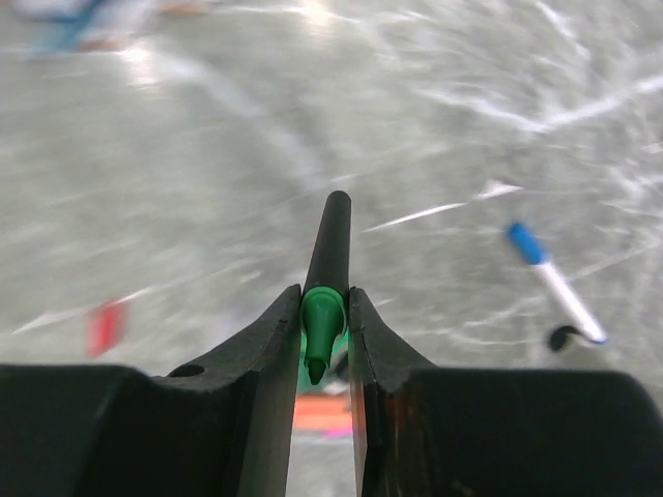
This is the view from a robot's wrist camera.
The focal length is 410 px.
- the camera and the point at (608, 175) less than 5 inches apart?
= no
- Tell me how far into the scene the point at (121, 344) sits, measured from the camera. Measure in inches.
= 10.4
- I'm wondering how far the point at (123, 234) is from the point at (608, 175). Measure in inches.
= 11.8
